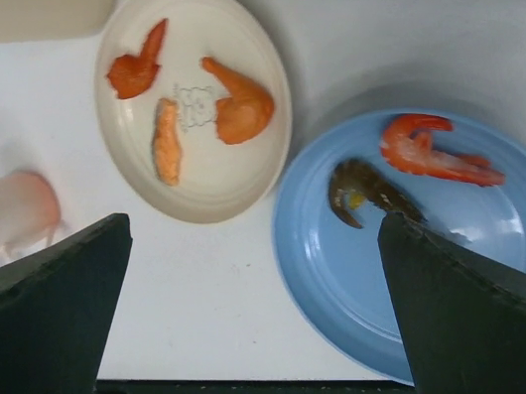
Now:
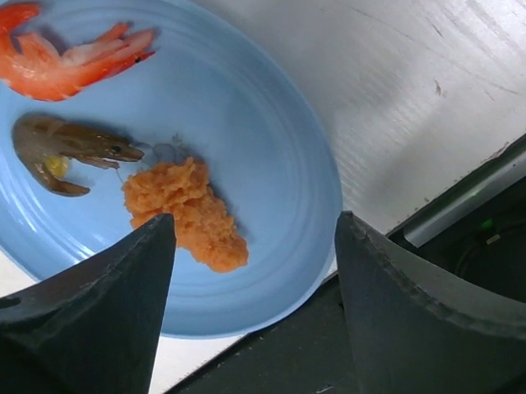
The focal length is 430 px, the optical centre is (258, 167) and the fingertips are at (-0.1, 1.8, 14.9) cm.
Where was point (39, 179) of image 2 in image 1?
[330, 199]
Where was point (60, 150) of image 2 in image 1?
[368, 194]
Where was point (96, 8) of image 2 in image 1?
[476, 142]
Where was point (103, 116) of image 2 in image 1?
[413, 192]
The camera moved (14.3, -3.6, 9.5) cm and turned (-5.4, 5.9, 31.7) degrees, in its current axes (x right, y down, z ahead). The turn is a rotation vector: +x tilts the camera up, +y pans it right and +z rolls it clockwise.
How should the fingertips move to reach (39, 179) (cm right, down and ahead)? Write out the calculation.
In image 1: (330, 199)
Lens distortion: small
Corrected for the turn = (330, 199) rotated by (5.4, -5.9, -31.7) degrees = (282, 130)
Parallax in x = 282 - 39 = 243 px
Pixels from centre = 282 - 258 = 24 px
Depth = (focal length × move right - pixels from centre × move ahead) / parallax = (430 × 14.3 - 24 × 9.5) / 243 = (6149 - 228) / 243 = 5921 / 243 = 24.4 cm
Right of the camera ≈ -12.6 cm
Down from the camera ≈ 0.7 cm
Offset = (right, down, depth) - fingertips = (-12.6, 0.7, 24.4) - (-0.1, 1.8, 14.9) = (-12.5, -1.1, 9.5) cm
Is that point where the fingertips would close? no
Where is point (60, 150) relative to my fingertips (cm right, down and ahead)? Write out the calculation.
In image 1: (368, 194)
Lens distortion: small
Corrected for the turn = (368, 194) rotated by (5.4, -5.9, -31.7) degrees = (311, 106)
Parallax in x = 311 - 60 = 251 px
Pixels from centre = 311 - 258 = 53 px
Depth = (focal length × move right - pixels from centre × move ahead) / parallax = (430 × 14.3 - 53 × 9.5) / 251 = (6149 - 503.5) / 251 = 5645.5 / 251 = 22.5 cm
Right of the camera = (x - centre x) × depth / focal length = (60 - 258) × 22.5 / 430 = -10.4 cm
Down from the camera = (y - centre y) × depth / focal length = (150 - 167) × 22.5 / 430 = -0.9 cm
Offset = (right, down, depth) - fingertips = (-10.4, -0.9, 22.5) - (-0.1, 1.8, 14.9) = (-10.3, -2.7, 7.6) cm
Is that point where the fingertips would close? no
